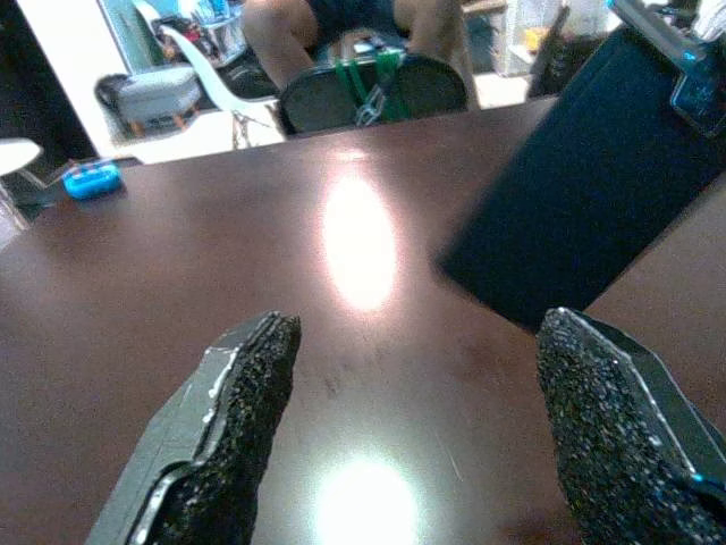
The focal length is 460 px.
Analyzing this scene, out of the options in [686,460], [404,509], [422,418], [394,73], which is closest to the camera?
[686,460]

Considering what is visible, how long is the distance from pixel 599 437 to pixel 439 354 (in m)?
0.202

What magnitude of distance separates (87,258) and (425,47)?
878mm

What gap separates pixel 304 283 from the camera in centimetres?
35.9

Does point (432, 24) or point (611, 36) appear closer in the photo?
point (611, 36)

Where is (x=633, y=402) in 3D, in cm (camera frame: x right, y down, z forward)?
(4.3, 2.2, 7.4)

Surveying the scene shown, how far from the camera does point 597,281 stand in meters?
0.168

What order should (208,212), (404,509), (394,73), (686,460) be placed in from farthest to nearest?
(394,73), (208,212), (404,509), (686,460)

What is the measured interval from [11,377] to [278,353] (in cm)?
30.3

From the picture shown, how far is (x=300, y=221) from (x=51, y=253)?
0.245 metres

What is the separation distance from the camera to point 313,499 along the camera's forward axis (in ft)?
0.706

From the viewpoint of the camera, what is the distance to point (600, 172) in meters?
0.156

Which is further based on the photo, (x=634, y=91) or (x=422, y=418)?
(x=422, y=418)

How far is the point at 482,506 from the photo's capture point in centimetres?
20.3

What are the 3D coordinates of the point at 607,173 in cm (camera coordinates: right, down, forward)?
(8.0, -3.2, 15.5)

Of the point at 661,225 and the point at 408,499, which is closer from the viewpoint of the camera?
the point at 661,225

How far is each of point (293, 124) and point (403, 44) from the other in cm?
39.4

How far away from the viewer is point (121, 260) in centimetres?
41.9

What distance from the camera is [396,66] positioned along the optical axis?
0.873 m

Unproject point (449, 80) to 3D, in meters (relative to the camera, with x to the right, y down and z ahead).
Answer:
(0.157, -0.368, 0.899)

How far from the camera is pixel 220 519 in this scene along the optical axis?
68mm

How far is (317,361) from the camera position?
0.287 meters

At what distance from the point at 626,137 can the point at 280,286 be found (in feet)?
0.866
